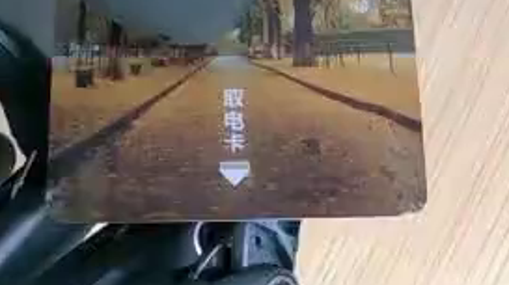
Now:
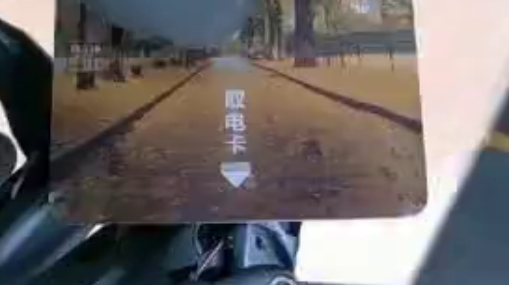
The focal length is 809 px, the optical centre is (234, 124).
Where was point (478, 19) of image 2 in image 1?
out of view
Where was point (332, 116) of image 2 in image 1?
moved
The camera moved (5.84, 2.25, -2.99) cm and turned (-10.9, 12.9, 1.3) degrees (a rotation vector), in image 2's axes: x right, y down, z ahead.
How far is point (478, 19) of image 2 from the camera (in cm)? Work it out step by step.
Match in image 1: out of view, so can't triangulate
Estimated depth ≈ 45.1 cm
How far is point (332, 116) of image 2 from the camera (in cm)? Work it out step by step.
Match in image 1: it moved, so can't triangulate
Estimated depth ≈ 12.0 cm
